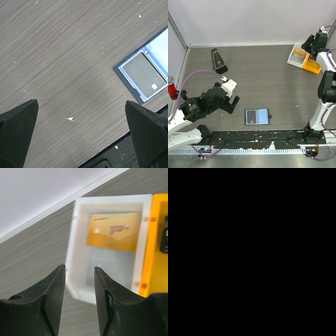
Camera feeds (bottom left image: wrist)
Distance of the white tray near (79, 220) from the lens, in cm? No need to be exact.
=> ~26 cm
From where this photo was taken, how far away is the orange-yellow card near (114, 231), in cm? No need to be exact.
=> ~27 cm
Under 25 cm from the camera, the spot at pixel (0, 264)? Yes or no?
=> no
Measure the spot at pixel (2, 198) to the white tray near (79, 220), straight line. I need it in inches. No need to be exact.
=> ~7 in
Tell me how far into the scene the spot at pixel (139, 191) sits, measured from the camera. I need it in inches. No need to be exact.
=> ~11 in
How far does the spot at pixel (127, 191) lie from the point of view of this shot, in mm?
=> ~302 mm
